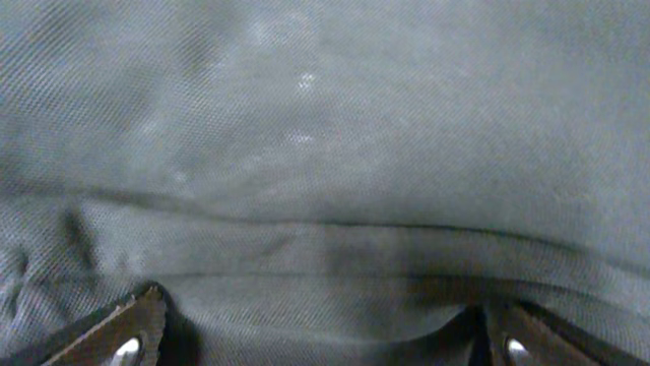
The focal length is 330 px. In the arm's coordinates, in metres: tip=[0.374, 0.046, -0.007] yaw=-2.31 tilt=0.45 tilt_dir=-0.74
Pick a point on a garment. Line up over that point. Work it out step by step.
Garment: pixel (299, 158)
Going straight down, the gripper lands at: (322, 293)
Gap right in the picture ≈ -0.007 m
Gap up in the picture ≈ 0.042 m
Picture right, in the arm's axes = (cos(yaw), sin(yaw)) = (cos(-2.31), sin(-2.31)) = (-0.674, -0.739)
Picture up, in the arm's axes = (-sin(yaw), cos(yaw)) = (0.739, -0.674)
Move = gap right × picture right + gap up × picture up = -0.007 × (-0.674, -0.739) + 0.042 × (0.739, -0.674) = (0.036, -0.023) m
Goal = tip + move = (0.374, 0.046) + (0.036, -0.023) = (0.410, 0.023) m
Length of the move = √(0.036² + (-0.023)²) = 0.043 m
Lined up before the move (within 0.02 m)? 0.043 ≥ 0.02, so no
